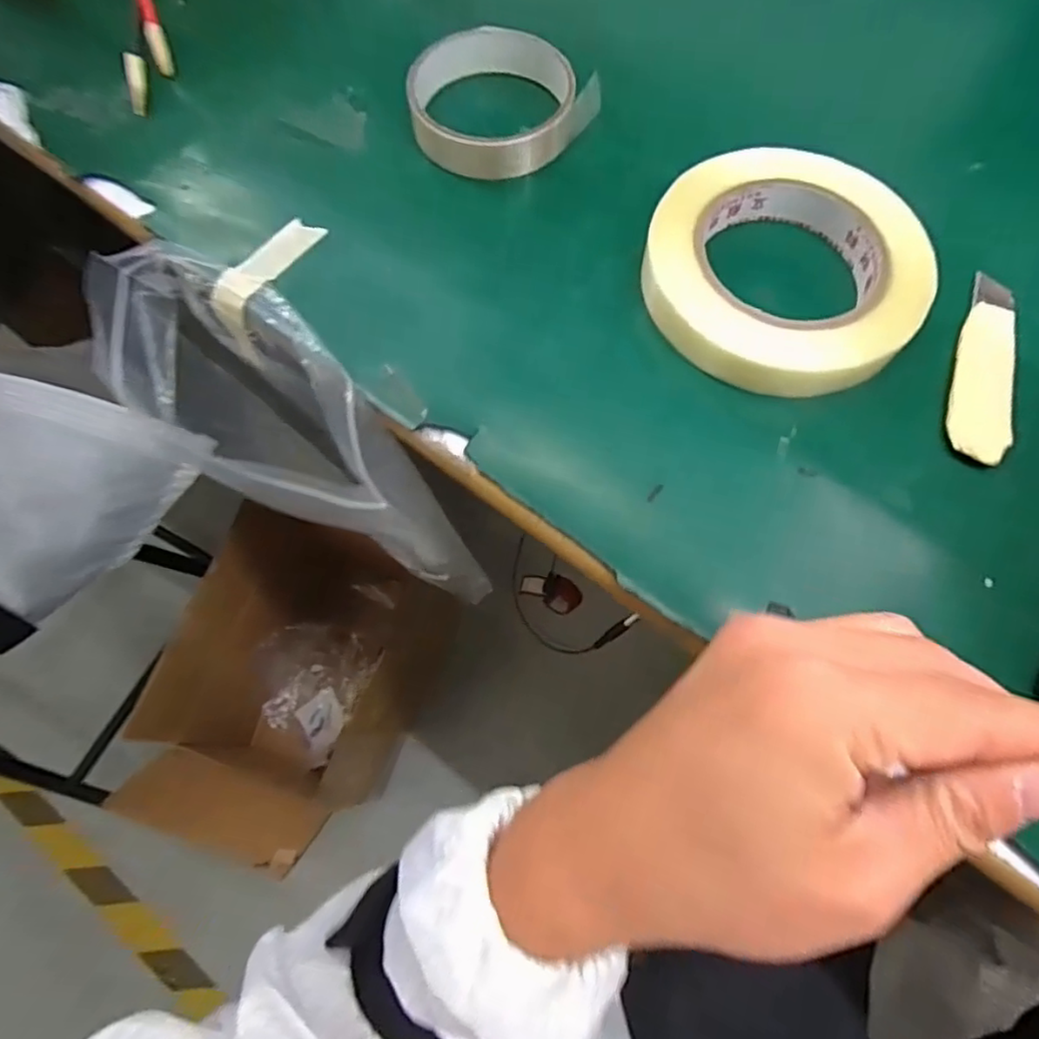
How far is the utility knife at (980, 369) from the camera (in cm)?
28.1
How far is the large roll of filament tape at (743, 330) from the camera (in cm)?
28.7
